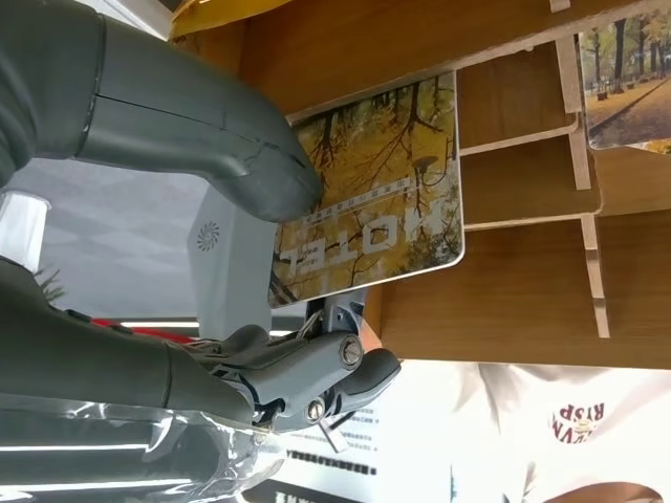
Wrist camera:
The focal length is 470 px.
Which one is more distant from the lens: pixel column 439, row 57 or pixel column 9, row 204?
pixel column 9, row 204
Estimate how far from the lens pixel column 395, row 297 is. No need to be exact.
about 238 mm
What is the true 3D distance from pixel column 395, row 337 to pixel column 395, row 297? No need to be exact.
about 21 mm
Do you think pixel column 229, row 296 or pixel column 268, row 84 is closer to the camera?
pixel column 268, row 84
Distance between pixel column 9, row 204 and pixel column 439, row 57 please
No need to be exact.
about 3570 mm
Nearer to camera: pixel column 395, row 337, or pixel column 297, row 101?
pixel column 297, row 101
